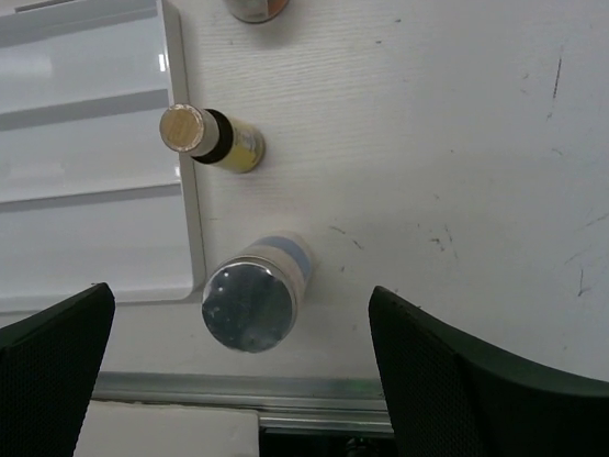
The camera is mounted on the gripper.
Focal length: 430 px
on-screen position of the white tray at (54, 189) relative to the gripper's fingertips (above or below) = above
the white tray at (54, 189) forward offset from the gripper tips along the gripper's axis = 231 mm
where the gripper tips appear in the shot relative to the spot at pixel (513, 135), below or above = below
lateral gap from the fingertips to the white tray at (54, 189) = 199 mm left
